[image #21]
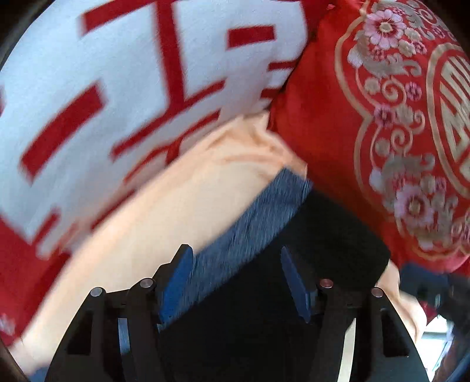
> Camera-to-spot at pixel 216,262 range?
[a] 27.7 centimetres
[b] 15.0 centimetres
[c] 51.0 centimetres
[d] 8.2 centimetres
b
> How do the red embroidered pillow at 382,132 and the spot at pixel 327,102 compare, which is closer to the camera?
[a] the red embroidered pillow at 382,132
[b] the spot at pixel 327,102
a
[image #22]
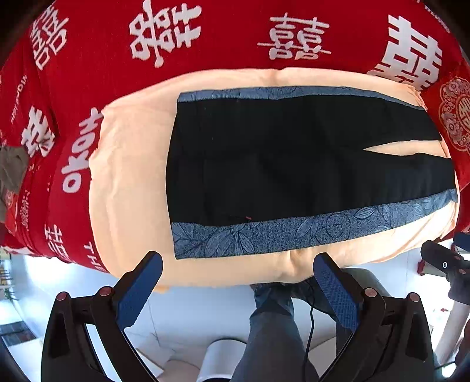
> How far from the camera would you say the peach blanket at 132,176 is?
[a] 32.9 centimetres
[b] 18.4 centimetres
a
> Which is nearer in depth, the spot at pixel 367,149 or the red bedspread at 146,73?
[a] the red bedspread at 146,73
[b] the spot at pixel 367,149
b
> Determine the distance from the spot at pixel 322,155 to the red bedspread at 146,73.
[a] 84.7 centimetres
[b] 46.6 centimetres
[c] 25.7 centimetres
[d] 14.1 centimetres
b
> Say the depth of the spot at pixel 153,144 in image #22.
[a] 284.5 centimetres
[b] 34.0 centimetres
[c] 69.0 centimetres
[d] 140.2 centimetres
b
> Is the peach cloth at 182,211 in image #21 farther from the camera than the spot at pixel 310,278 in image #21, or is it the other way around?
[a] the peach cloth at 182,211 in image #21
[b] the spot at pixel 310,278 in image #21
a
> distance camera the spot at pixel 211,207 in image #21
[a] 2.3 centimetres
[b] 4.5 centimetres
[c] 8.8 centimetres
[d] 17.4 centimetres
d
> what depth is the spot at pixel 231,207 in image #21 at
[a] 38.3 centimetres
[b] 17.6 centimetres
b
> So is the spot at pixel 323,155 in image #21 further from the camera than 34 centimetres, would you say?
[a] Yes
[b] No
b
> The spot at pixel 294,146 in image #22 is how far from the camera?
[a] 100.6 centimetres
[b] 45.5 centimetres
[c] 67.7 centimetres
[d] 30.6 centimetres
d
